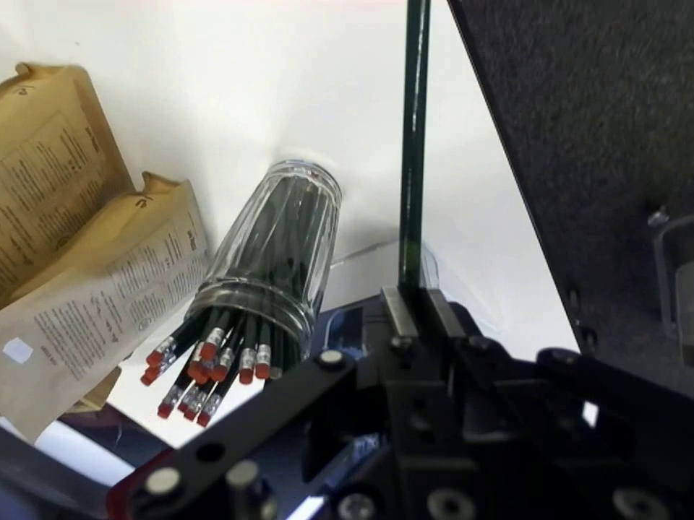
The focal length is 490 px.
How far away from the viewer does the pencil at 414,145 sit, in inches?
6.7
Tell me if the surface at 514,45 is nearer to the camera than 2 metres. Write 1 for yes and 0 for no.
1
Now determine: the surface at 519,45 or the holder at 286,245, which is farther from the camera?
surface at 519,45
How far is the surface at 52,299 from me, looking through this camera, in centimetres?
32.8
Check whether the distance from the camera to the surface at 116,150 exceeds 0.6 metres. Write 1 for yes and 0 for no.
0
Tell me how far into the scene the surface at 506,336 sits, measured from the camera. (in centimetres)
47.5
